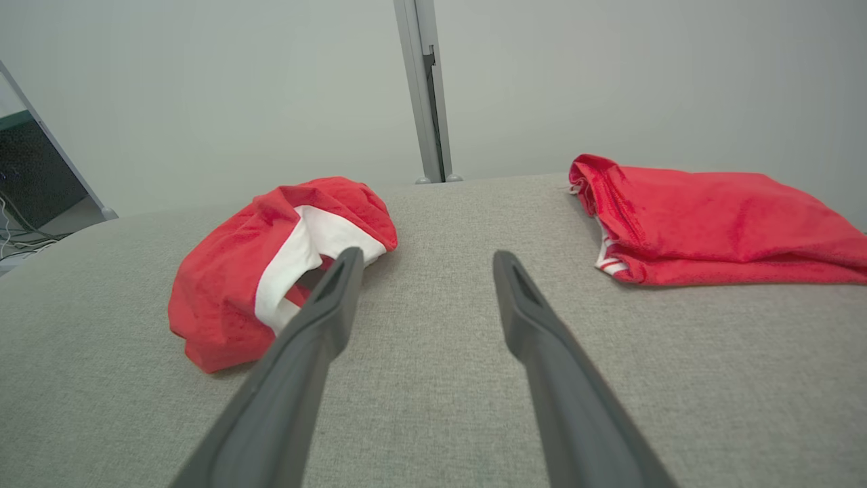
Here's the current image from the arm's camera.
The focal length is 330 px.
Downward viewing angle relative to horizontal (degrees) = 38
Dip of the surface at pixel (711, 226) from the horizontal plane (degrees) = 16
